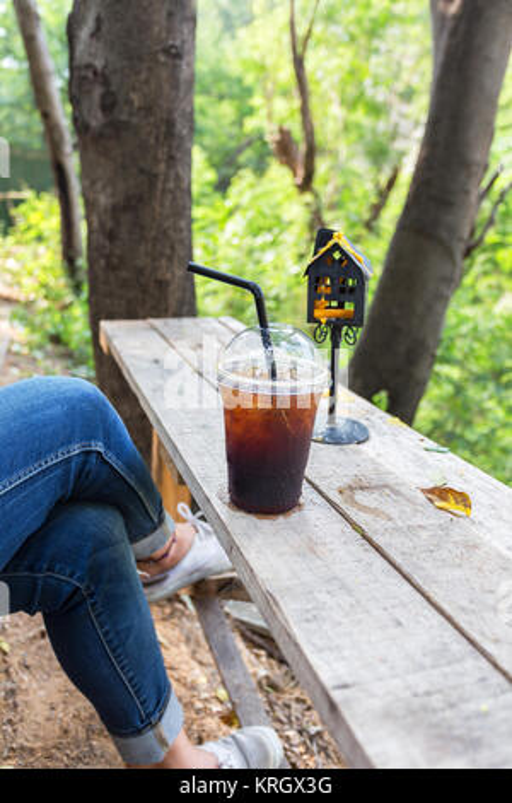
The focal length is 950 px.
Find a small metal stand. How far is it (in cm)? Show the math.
Location: (331, 422)
Edge pixels: (333, 323), (340, 445)
Apparent size = √((340 - 333)² + (445 - 323)²) = 122 px
Real size ≈ 12.7 cm
Depth = focal length · real size / apparent size = 950 · 12.7 / 122 = 98.9 cm
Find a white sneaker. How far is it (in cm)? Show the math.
Location: (192, 561)
Edge pixels: (157, 600), (212, 530)
Apparent size = √((212 - 157)² + (600 - 530)²) = 89 px
Real size ≈ 11.3 cm
Depth = focal length · real size / apparent size = 950 · 11.3 / 89 = 120.6 cm
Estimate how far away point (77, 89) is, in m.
1.528
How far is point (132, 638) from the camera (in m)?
0.924
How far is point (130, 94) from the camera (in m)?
1.487
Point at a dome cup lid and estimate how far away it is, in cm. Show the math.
Location: (285, 357)
Edge pixels: (219, 359), (326, 368)
Apparent size = √((326 - 219)² + (368 - 359)²) = 107 px
Real size ≈ 9.1 cm
Depth = focal length · real size / apparent size = 950 · 9.1 / 107 = 80.8 cm
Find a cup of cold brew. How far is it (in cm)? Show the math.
Location: (268, 416)
Edge pixels: (263, 513), (275, 325)
Apparent size = √((275 - 263)² + (513 - 325)²) = 188 px
Real size ≈ 15.7 cm
Depth = focal length · real size / apparent size = 950 · 15.7 / 188 = 79.3 cm
